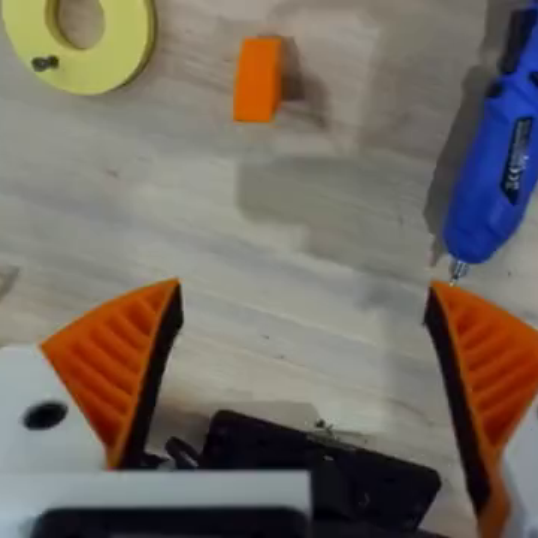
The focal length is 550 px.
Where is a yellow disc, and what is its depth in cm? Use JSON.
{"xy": [82, 72], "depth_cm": 34.0}
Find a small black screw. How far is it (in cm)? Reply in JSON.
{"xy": [44, 62], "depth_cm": 32.8}
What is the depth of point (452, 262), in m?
0.394
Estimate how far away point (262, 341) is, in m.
0.429
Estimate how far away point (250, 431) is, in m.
0.452
